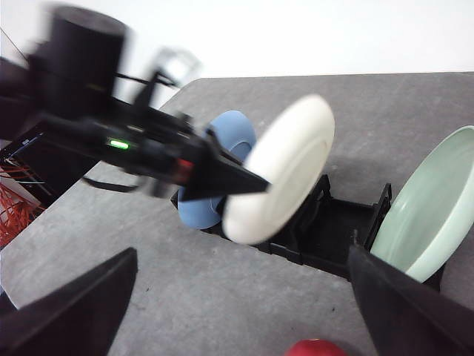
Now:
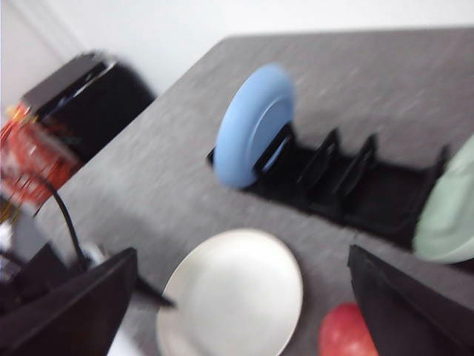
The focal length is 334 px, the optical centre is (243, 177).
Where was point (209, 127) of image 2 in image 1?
hidden
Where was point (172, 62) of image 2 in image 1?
hidden
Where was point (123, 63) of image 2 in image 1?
hidden
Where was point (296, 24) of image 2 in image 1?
[257, 71]
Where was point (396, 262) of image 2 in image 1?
[352, 296]
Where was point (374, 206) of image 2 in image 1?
[330, 242]
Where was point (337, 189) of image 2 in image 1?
[294, 227]
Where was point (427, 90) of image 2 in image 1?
[374, 133]
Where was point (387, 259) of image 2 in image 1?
[344, 293]
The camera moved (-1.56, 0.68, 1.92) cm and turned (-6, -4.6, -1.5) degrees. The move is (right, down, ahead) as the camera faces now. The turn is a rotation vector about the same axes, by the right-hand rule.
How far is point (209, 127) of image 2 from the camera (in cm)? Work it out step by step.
Match in image 1: hidden, so can't triangulate
Estimated depth ≈ 75.8 cm
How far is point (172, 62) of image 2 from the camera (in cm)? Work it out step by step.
Match in image 1: hidden, so can't triangulate
Estimated depth ≈ 144.0 cm
